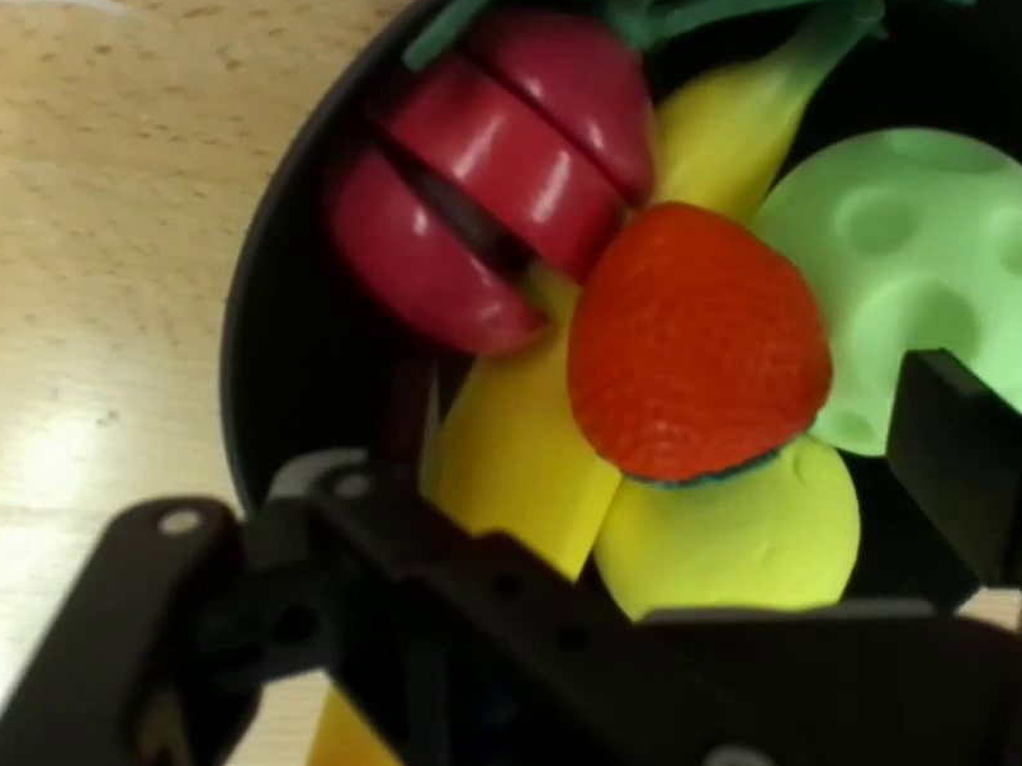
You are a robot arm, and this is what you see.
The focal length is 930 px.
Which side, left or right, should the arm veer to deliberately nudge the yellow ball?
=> Right
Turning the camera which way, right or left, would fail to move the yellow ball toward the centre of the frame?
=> Left
